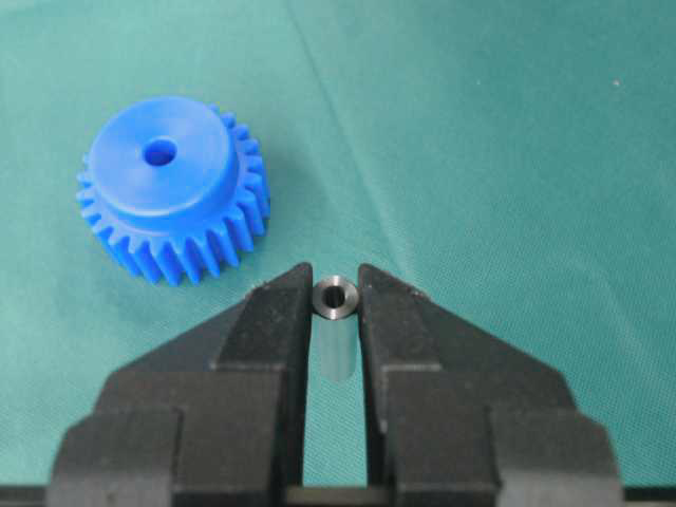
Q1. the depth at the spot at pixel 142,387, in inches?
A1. 3.5

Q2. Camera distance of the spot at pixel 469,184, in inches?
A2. 12.5

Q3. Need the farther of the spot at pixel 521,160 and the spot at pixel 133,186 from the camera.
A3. spot at pixel 521,160

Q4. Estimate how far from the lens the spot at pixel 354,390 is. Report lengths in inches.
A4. 10.9

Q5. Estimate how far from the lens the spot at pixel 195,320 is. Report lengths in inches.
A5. 11.5

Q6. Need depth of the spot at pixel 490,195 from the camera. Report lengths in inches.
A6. 12.4

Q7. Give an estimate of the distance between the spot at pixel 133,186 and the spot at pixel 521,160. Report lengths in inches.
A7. 7.0

